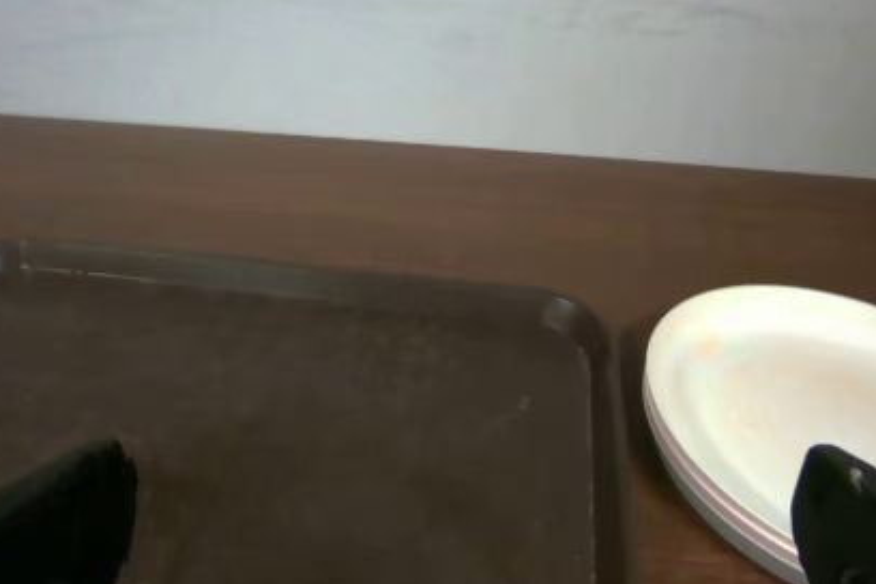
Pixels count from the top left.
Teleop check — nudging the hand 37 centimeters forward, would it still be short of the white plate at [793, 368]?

no

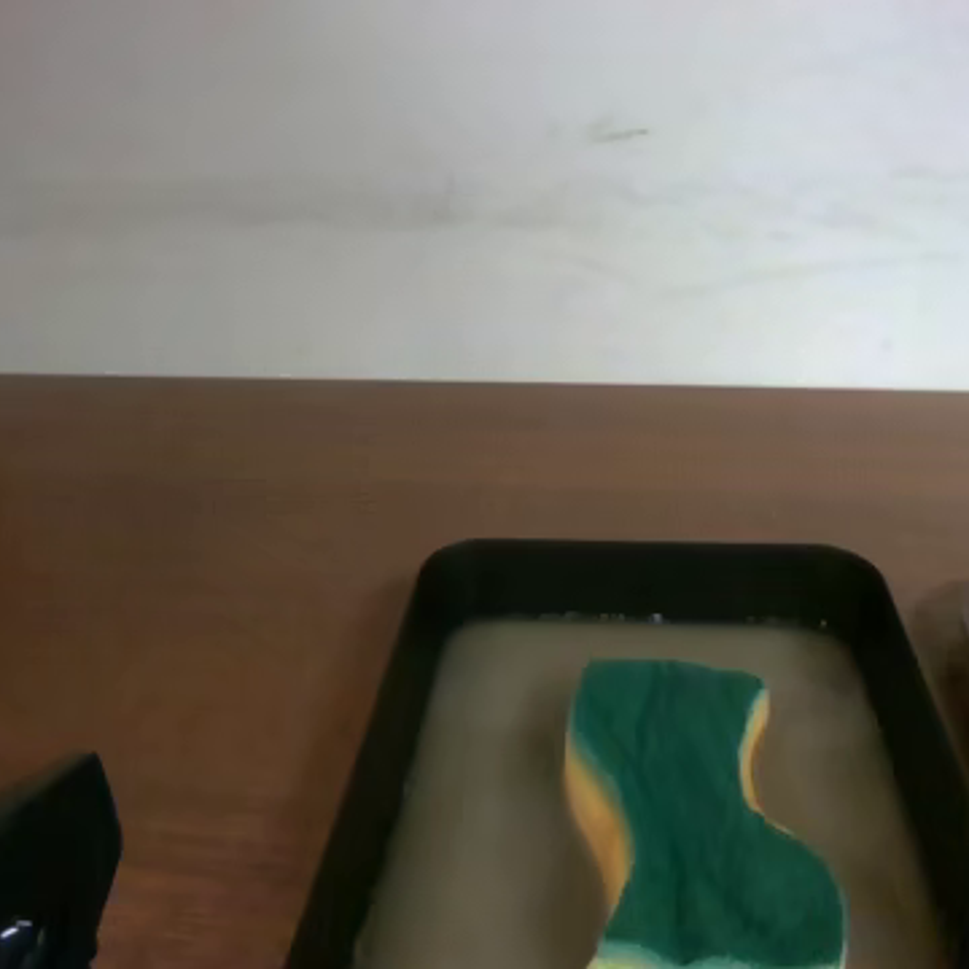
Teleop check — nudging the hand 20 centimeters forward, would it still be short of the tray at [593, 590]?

yes

